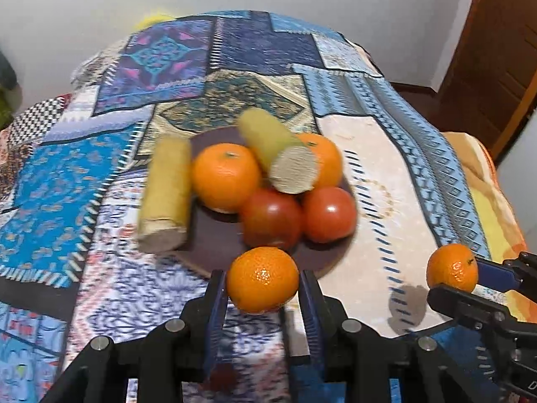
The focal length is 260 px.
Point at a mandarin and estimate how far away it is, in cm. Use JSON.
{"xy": [263, 279], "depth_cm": 10.8}
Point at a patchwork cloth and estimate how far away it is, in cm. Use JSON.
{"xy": [55, 193], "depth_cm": 22.9}
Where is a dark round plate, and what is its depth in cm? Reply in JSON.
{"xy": [323, 262], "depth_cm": 19.7}
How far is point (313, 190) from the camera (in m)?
0.205
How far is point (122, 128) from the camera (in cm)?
32.4
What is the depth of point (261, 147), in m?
0.191
